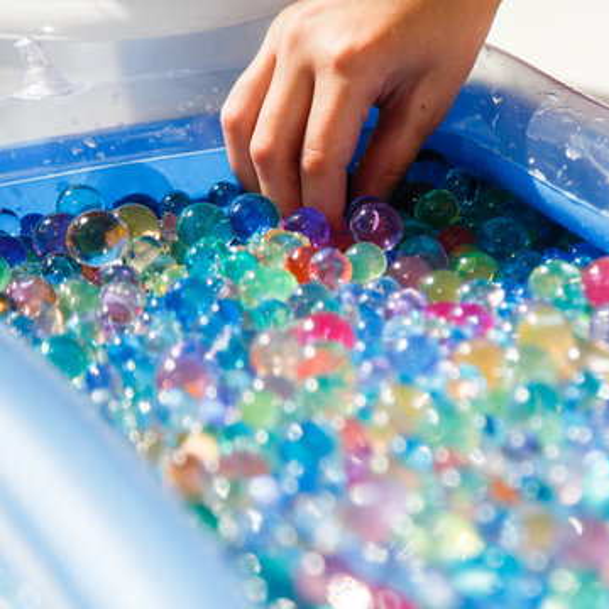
What's the depth of the green ball at pixel (203, 224) in this frame? Roughly is fine.
about 23 inches

In this picture, how far from the camera is the water beads at pixel (97, 237)? Roughly is fine.
about 22 inches

